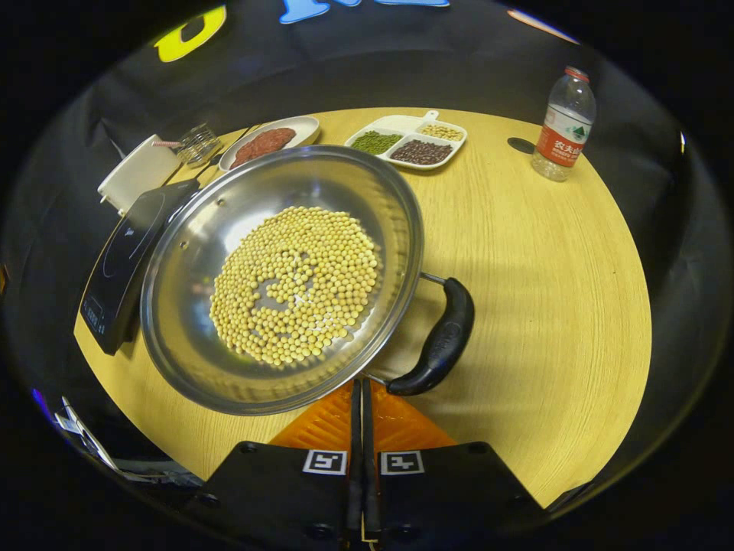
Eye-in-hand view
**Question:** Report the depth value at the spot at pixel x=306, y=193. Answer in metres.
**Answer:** 0.251 m

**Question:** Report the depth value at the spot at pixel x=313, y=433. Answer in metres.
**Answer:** 0.084 m

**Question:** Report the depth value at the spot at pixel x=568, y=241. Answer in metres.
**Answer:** 0.212 m

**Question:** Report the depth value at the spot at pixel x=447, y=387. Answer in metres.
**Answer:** 0.172 m

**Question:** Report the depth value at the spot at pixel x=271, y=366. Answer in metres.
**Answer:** 0.181 m

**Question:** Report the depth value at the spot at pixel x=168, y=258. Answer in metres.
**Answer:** 0.217 m

